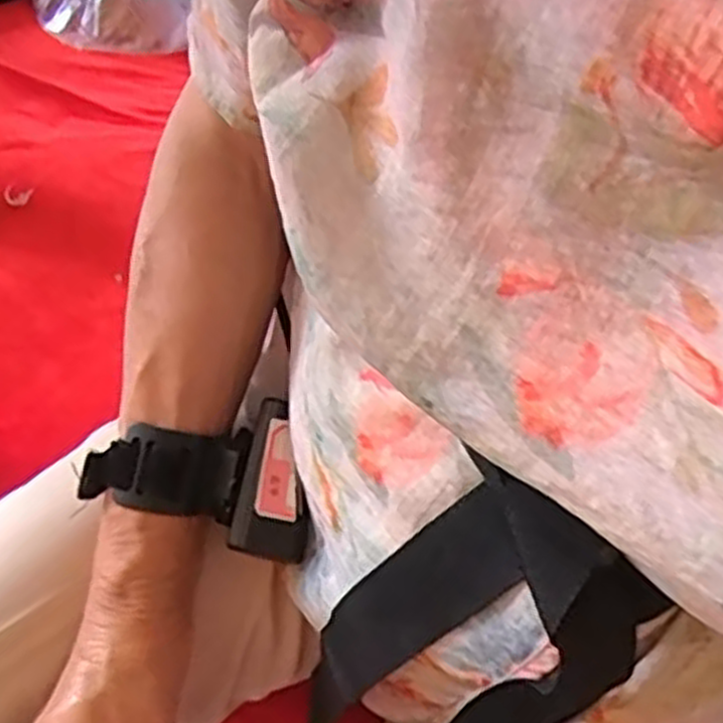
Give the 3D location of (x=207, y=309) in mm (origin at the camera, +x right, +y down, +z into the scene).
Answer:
(-68, -23, 353)

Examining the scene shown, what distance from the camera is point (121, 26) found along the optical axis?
2.463ft

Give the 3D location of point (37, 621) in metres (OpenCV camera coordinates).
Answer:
(-0.145, 0.116, 0.365)

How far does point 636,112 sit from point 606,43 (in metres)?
0.016

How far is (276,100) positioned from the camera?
9.07 inches

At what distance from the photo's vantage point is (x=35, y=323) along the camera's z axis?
0.561 m

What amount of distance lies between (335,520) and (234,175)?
148mm

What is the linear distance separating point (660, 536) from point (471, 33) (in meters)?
0.128

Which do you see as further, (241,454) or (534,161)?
(241,454)

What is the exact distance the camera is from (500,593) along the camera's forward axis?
27.1 cm

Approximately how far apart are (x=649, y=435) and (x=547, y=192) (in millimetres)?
64

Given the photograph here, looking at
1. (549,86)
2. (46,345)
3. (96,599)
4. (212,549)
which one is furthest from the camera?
(46,345)

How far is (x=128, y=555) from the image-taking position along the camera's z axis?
1.133 ft

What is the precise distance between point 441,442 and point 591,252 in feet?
0.324

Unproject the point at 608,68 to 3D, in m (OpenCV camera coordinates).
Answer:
(0.053, -0.063, 0.173)

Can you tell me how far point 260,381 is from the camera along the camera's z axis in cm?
40.7

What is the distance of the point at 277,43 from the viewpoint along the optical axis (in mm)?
233

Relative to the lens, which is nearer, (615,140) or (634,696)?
(615,140)

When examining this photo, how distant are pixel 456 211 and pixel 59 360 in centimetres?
40.6

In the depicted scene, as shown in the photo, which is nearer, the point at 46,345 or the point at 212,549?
the point at 212,549

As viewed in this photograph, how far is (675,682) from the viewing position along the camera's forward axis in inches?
10.40

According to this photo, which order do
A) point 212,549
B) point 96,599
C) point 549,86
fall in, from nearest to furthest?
1. point 549,86
2. point 96,599
3. point 212,549

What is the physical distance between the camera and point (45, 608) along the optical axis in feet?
1.205
